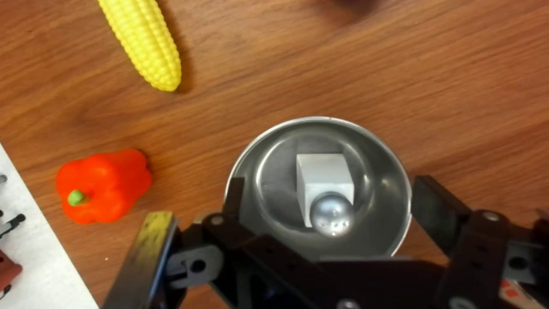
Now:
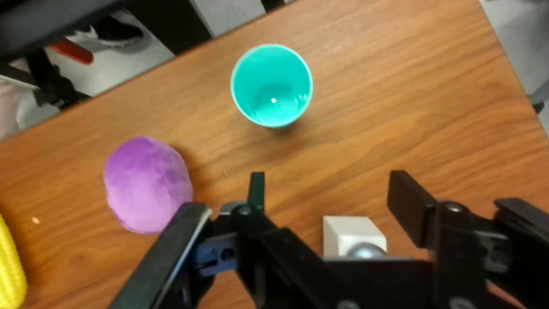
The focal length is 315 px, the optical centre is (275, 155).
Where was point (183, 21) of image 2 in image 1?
out of view
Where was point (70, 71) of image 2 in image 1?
out of view
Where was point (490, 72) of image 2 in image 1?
out of view
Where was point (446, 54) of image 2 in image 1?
out of view
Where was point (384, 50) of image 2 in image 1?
out of view
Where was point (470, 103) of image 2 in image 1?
out of view
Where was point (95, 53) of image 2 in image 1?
out of view
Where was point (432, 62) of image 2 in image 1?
out of view
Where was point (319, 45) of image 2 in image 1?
out of view
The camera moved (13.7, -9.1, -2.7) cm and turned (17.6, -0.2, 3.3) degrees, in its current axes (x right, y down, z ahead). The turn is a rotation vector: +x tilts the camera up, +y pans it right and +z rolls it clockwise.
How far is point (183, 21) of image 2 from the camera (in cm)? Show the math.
Same point in image 1: out of view, so can't triangulate
Depth: about 41.2 cm
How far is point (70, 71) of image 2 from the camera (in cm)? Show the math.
Same point in image 1: out of view, so can't triangulate
Depth: about 105.2 cm
